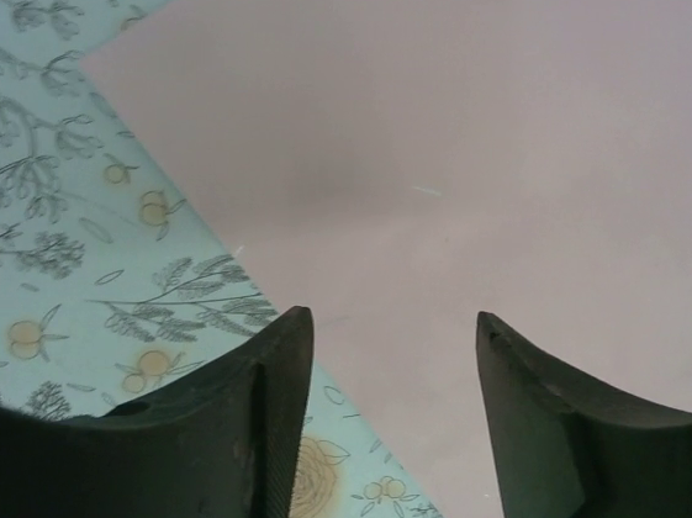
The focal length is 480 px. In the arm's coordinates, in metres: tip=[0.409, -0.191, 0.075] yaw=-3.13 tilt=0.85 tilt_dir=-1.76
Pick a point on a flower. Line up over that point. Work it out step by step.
Flower: pixel (315, 476)
Spot straight below the gripper: (362, 297)
Gap right in the picture ≈ -0.020 m
Gap up in the picture ≈ -0.080 m
Picture right, in the arm's axes = (cos(yaw), sin(yaw)) = (cos(-3.13), sin(-3.13)) = (-1.000, -0.012)
Picture up, in the arm's axes = (-sin(yaw), cos(yaw)) = (0.012, -1.000)
Move = gap right · picture right + gap up · picture up = -0.020 · (-1.000, -0.012) + (-0.080) · (0.012, -1.000) = (0.019, 0.080) m
Target = tip + move = (0.409, -0.191) + (0.019, 0.080) = (0.428, -0.111) m
Length of the move = √(0.019² + 0.080²) = 0.082 m
Lined up before the move (within 0.02 m)? 0.082 ≥ 0.02, so no
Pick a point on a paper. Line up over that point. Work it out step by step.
Paper: pixel (422, 146)
Spot straight below the gripper: (362, 297)
Gap right in the picture ≈ 0.026 m
Gap up in the picture ≈ 0.065 m
Picture right, in the arm's axes = (cos(yaw), sin(yaw)) = (cos(-3.13), sin(-3.13)) = (-1.000, -0.012)
Picture up, in the arm's axes = (-sin(yaw), cos(yaw)) = (0.012, -1.000)
Move = gap right · picture right + gap up · picture up = 0.026 · (-1.000, -0.012) + 0.065 · (0.012, -1.000) = (-0.025, -0.065) m
Target = tip + move = (0.409, -0.191) + (-0.025, -0.065) = (0.384, -0.256) m
Length of the move = √((-0.025)² + (-0.065)²) = 0.070 m
Lined up before the move (within 0.02 m)? 0.070 ≥ 0.02, so no
